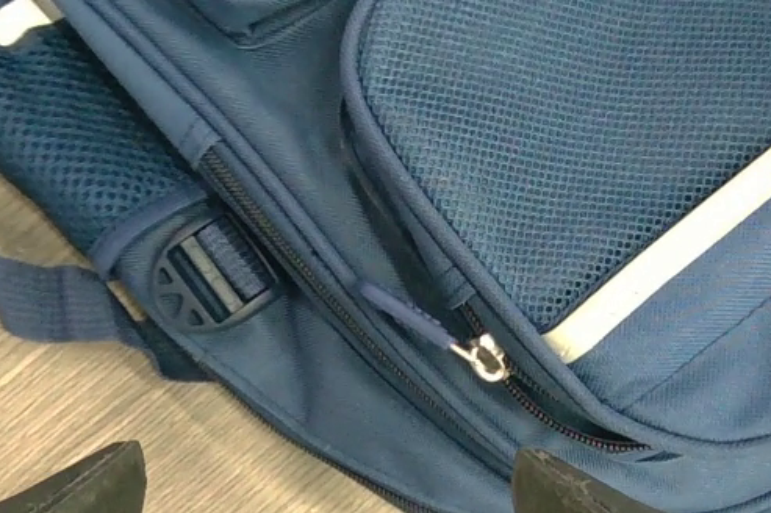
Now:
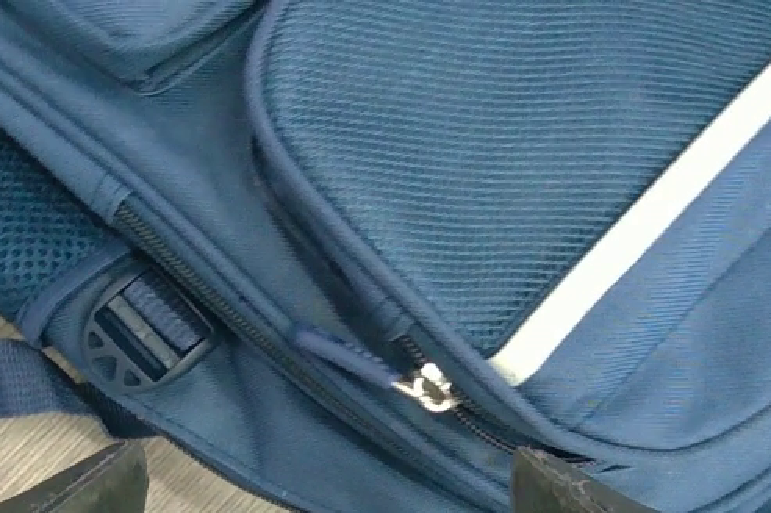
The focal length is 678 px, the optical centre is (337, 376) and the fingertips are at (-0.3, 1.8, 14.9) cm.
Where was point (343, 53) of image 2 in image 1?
[437, 29]
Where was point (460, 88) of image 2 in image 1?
[546, 72]
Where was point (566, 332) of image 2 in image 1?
[624, 316]
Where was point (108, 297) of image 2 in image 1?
[182, 237]
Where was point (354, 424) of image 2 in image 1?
[403, 387]
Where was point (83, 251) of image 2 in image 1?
[163, 190]
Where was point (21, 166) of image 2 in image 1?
[112, 102]
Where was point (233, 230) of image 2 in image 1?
[314, 186]
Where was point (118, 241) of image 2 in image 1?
[196, 185]
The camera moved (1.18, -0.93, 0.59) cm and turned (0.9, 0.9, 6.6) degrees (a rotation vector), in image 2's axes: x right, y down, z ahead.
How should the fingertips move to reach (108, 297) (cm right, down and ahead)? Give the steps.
In image 1: (182, 237)
Lens distortion: small
Corrected for the turn = (182, 237) rotated by (-0.9, -0.9, -6.6) degrees = (157, 267)
Shift in x = 157 - 108 = 49 px
Pixels from centre = 157 - 337 = -180 px
Depth = (focal length * move right - pixels from centre * move ahead) / shift = (678 * 1.18 - (-180) * 0.59) / 49 = (800.04 - (-106.2)) / 49 = 906.24 / 49 = 18.5 cm
Right of the camera = (x - centre x) * depth / focal length = (108 - 337) * 18.5 / 678 = -6.2 cm
Down from the camera = (y - centre y) * depth / focal length = (297 - 376) * 18.5 / 678 = -2.2 cm
From the fingertips = (right, down, depth) - fingertips = (-6.2, -2.2, 18.5) - (-0.3, 1.8, 14.9) = (-5.9, -4.0, 3.6) cm
Would the fingertips close on that exact spot? no
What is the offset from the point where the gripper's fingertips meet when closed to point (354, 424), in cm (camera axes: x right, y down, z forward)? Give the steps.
In image 1: (403, 387)
Lens distortion: small
Corrected for the turn = (403, 387) rotated by (-0.9, -0.9, -6.6) degrees = (394, 391)
Shift in x = 394 - 354 = 40 px
Pixels from centre = 394 - 337 = 57 px
Depth = (focal length * move right - pixels from centre * move ahead) / shift = (678 * 1.18 - 57 * 0.59) / 40 = (800.04 - 33.63) / 40 = 766.41 / 40 = 19.2 cm
Right of the camera = (x - centre x) * depth / focal length = (354 - 337) * 19.2 / 678 = 0.5 cm
Down from the camera = (y - centre y) * depth / focal length = (424 - 376) * 19.2 / 678 = 1.4 cm
From the fingertips = (right, down, depth) - fingertips = (0.5, 1.4, 19.2) - (-0.3, 1.8, 14.9) = (0.8, -0.4, 4.3) cm
Would the fingertips close on that exact spot? no
